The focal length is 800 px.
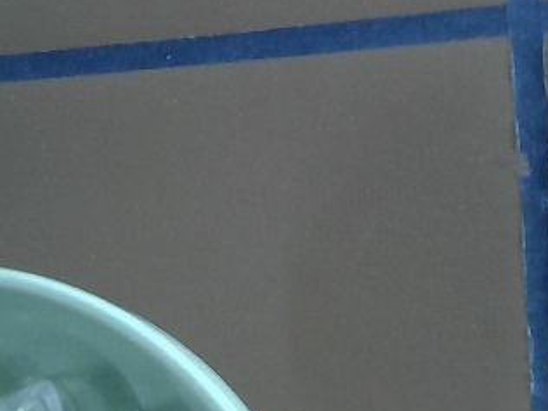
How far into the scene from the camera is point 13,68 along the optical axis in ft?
0.926

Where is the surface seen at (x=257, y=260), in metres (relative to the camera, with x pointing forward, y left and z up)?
(0.260, 0.005, -0.018)

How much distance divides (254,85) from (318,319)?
7.9 centimetres

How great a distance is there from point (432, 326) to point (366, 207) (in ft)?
0.137

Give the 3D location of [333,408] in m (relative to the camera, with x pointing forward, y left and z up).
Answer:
(0.253, -0.019, -0.063)

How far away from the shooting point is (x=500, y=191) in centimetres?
24.6

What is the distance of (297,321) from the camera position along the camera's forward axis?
25.7cm

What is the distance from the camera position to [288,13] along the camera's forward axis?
262 mm

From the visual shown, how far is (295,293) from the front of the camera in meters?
0.257

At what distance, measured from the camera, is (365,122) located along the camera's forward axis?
25.5 cm

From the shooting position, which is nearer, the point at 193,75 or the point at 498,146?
the point at 498,146

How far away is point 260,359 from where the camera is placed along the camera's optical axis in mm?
259

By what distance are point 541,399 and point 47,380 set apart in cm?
14.2

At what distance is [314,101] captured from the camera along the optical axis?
259 millimetres

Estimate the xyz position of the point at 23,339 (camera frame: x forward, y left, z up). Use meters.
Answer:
(0.196, 0.061, -0.033)

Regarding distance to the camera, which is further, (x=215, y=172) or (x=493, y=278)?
(x=215, y=172)

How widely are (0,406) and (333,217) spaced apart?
0.114 meters

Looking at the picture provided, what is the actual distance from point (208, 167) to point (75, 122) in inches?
2.02

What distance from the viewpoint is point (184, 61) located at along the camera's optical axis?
0.269 metres

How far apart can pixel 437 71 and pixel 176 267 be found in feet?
0.346
